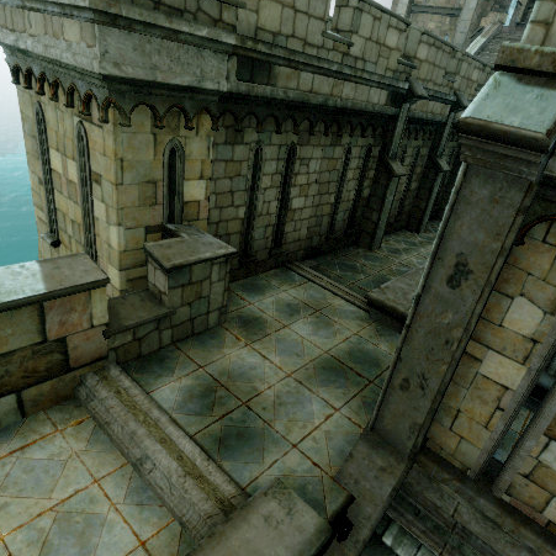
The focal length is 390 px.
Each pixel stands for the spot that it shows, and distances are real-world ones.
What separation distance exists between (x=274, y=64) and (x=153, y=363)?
17.7 feet

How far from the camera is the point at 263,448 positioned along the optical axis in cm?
512

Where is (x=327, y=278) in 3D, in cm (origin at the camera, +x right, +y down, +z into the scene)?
(126, 1, 977)

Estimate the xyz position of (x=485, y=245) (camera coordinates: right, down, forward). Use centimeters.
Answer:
(187, -29, 341)

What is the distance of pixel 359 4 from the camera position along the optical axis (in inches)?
313

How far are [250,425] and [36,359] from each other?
2.83 meters

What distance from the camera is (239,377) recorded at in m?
6.25

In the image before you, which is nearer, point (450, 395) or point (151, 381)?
point (450, 395)

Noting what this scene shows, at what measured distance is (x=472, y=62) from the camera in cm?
1268

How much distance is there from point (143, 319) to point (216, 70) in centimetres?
400

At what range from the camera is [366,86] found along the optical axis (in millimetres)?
9196

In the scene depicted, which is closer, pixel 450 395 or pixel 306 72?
pixel 450 395

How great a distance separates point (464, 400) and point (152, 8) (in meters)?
6.19

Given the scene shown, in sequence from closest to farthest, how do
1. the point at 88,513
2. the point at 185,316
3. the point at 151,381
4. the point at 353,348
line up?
the point at 88,513
the point at 151,381
the point at 185,316
the point at 353,348

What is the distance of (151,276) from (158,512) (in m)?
3.37

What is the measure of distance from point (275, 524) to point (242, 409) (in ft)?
6.27

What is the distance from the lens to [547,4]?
2.77 metres

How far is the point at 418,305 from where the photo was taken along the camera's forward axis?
13.1 ft

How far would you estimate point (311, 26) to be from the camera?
7295 mm

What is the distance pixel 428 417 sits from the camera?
13.8 feet

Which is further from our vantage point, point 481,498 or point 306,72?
point 306,72

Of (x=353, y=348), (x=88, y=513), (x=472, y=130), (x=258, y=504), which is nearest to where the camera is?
(x=472, y=130)

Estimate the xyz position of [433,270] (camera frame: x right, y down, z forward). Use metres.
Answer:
(1.56, -0.07, 3.80)
